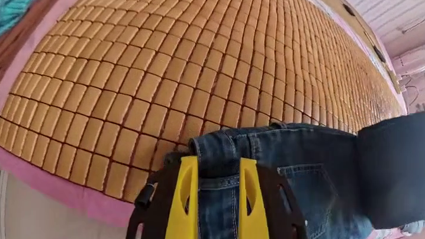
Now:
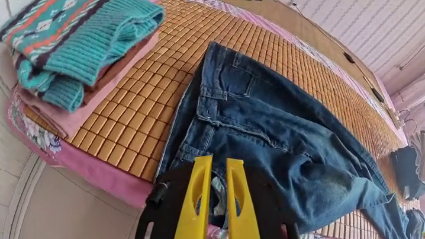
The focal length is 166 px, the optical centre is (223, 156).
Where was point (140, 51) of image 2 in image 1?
[61, 0]
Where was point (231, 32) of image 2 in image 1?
out of view
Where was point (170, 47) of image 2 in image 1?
out of view
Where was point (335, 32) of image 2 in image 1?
out of view
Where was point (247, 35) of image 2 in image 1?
out of view
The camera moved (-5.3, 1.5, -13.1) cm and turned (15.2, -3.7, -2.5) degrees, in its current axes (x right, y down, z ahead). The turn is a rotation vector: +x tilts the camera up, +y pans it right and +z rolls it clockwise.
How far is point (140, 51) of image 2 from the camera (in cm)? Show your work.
Same point in image 1: (61, 0)
Lens distortion: too large to triangulate
Depth ≈ 33.5 cm
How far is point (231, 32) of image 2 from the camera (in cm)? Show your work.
Same point in image 1: out of view, so can't triangulate
Depth ≈ 57.5 cm
